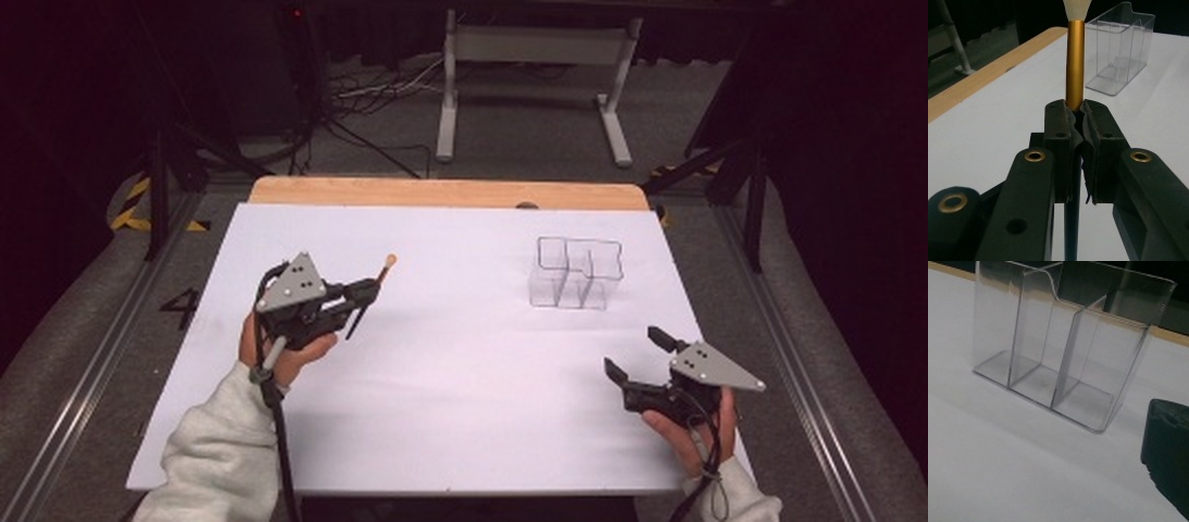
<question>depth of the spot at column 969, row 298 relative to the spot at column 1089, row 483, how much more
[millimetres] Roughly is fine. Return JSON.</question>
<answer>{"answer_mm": 219}</answer>
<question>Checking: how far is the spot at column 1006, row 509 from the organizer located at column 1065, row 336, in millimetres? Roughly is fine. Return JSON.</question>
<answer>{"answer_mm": 115}</answer>
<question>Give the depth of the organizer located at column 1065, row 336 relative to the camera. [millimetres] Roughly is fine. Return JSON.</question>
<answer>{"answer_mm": 201}</answer>
